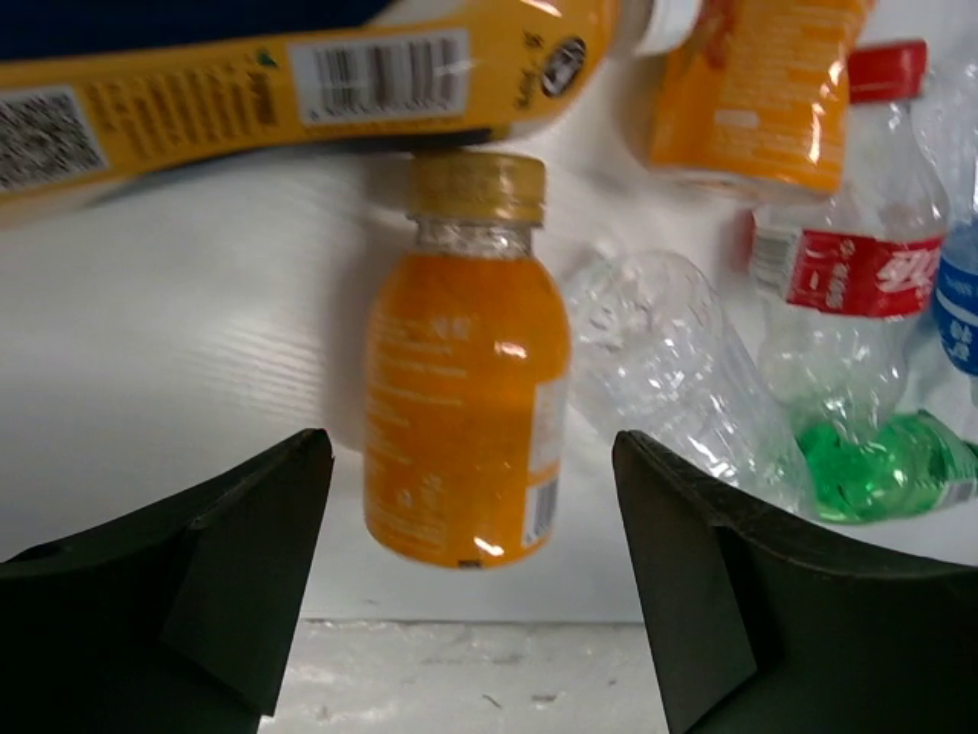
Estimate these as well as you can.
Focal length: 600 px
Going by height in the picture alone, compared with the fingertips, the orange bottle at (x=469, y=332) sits higher.
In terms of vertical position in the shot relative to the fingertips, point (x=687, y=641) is further down.
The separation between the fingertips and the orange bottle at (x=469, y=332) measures 3 centimetres.
